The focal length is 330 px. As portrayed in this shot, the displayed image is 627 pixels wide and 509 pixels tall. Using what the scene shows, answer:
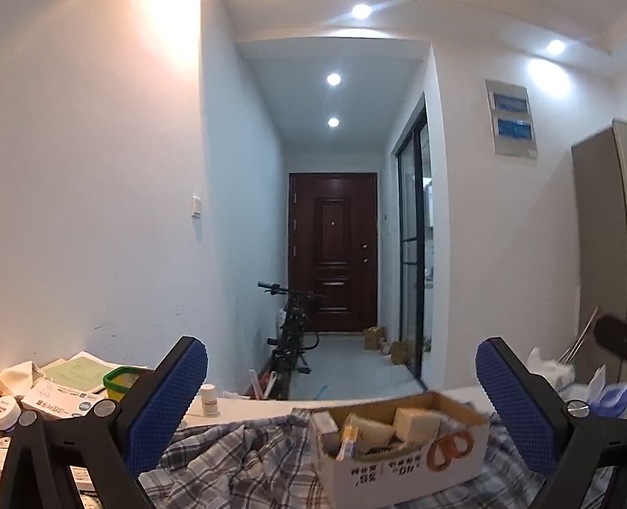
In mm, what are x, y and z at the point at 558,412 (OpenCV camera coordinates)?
(63, 43, 60)

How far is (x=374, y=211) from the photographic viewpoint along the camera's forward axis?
4349mm

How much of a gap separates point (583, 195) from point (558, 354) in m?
1.022

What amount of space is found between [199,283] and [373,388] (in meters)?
1.673

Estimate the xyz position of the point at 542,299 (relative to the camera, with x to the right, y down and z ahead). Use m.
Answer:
(1.342, 0.281, 1.563)

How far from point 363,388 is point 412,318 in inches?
32.13

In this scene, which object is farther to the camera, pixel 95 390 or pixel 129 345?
pixel 129 345

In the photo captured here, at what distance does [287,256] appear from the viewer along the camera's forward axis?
437.1 cm

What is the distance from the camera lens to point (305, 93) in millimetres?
2612

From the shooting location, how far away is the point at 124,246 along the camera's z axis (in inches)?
35.76

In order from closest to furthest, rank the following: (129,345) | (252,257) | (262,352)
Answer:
(129,345), (252,257), (262,352)

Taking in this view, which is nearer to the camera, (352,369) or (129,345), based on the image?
(129,345)

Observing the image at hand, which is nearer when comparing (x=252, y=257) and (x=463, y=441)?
(x=463, y=441)

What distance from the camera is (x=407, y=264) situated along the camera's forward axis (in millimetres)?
3038

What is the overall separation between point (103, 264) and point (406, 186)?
109.16 inches

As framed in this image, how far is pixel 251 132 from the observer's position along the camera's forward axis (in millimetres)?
2390

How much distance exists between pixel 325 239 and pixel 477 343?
9.804 ft

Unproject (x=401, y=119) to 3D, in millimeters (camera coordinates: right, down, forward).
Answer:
(799, -1248, 2739)

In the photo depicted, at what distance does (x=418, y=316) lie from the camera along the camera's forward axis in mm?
2648

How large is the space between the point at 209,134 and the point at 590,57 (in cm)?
269.6

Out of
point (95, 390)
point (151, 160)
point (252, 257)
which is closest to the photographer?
point (95, 390)

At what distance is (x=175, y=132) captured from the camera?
1.183 metres

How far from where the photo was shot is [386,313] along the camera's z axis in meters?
3.862
